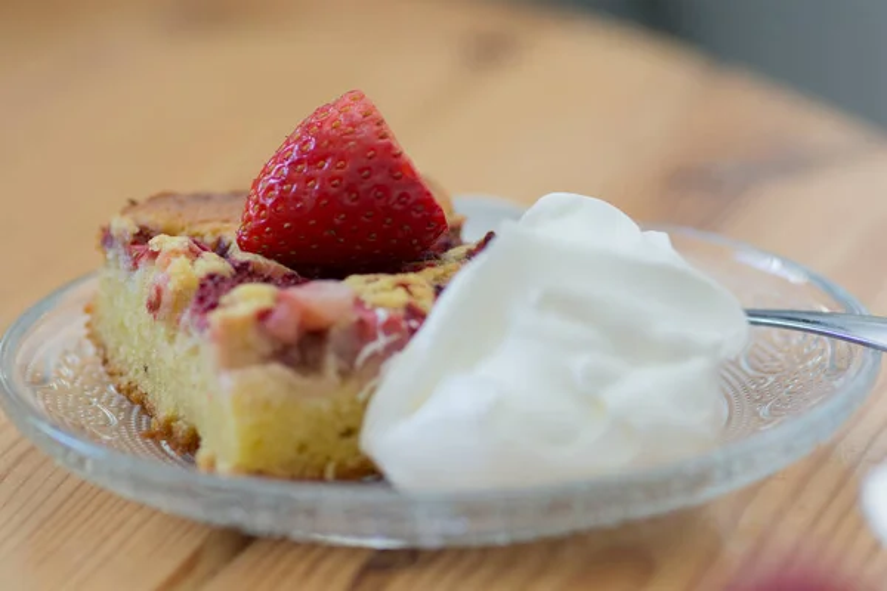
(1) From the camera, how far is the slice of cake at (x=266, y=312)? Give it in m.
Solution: I'd say 0.314 metres.
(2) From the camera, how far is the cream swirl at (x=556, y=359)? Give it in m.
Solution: I'd say 0.309 metres.
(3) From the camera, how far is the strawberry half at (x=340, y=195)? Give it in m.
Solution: I'd say 0.339 metres.
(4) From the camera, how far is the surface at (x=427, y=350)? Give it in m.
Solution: I'd say 0.311 metres.
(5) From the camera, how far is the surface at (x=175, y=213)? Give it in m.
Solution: I'd say 0.379 metres.
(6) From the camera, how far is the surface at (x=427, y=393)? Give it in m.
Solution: I'd say 0.313 metres.
